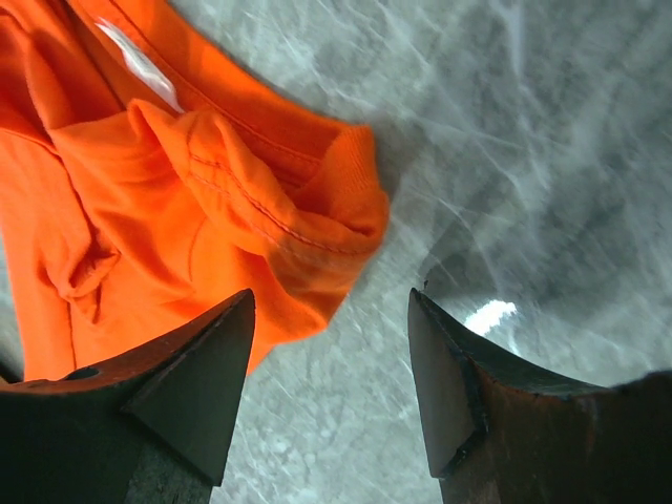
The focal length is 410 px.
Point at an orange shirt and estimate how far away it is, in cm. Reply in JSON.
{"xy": [145, 210], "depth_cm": 17.4}
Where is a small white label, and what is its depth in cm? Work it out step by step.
Pixel: (139, 63)
Edges: (98, 23), (179, 104)
Size in pixels = sqrt((179 - 98)^2 + (104 - 23)^2) = 115 px
Physical size ≈ 4.3 cm
Depth = focal length * physical size / size in pixels = 410 * 4.3 / 115 = 15.3 cm
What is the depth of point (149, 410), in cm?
7.0
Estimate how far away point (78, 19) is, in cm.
15.9
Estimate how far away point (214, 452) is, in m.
0.10
